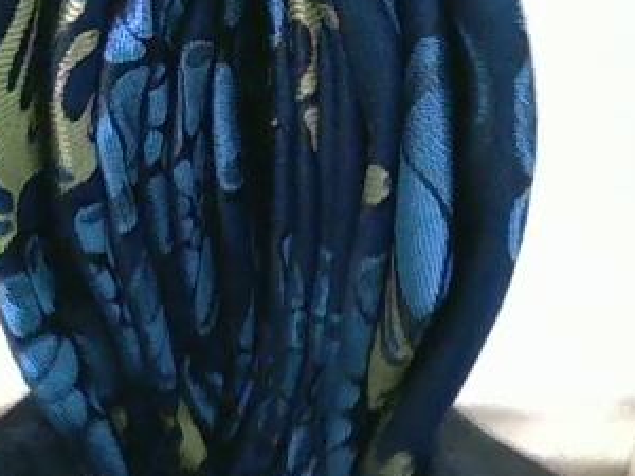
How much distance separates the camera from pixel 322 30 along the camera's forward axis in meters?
0.109

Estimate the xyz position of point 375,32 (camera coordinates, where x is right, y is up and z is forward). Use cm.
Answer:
(0.6, 2.0, 9.4)

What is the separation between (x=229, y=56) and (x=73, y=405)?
5.0cm

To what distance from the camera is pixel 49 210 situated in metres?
0.109

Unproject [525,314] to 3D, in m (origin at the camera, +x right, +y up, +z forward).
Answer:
(0.040, -0.015, 0.180)

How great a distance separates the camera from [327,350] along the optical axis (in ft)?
0.381

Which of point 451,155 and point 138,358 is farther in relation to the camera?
point 138,358

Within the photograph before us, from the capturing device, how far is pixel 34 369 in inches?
4.37

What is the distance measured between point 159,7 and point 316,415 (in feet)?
0.179

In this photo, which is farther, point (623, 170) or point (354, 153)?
point (623, 170)

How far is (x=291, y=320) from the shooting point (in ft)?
0.407

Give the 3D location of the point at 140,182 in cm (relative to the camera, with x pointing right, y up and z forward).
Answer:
(-2.3, 0.7, 11.9)

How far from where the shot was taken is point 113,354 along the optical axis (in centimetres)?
12.1

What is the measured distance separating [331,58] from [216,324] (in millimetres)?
45

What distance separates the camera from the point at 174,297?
12.7cm

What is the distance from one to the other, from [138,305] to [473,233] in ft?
0.157

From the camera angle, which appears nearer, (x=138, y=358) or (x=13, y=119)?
(x=13, y=119)

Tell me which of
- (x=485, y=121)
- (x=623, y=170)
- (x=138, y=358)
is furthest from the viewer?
(x=623, y=170)

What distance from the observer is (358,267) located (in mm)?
106

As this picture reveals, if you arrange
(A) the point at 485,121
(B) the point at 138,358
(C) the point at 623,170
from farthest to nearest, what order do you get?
(C) the point at 623,170 > (B) the point at 138,358 > (A) the point at 485,121

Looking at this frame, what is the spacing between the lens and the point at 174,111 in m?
0.120

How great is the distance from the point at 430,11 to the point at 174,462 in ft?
0.237
